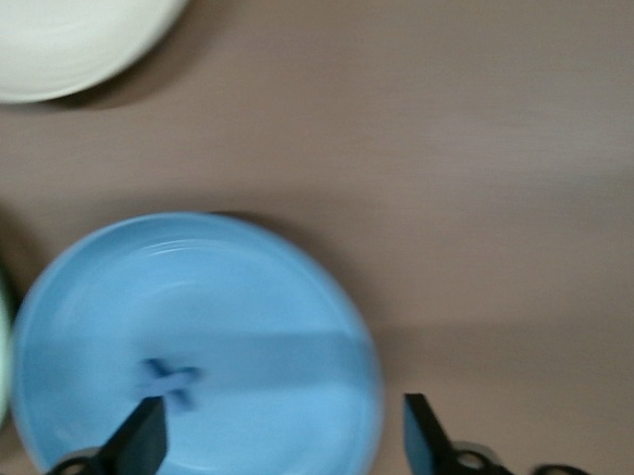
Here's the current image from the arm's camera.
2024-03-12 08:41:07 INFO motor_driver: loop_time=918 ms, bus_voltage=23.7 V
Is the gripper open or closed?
The gripper is open, with its two fingers apart.
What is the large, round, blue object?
A blue plate.
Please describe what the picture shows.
The picture shows a blue plate with a small blue object on it, a white dish and the edge of a pale green item on a brownish surface, with two dark gripper fingers at the bottom.
what is distance of the blue plate seen at 289,312 to the camera
Around 22.6 cm.
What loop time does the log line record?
The log line records a loop time of 918 ms.
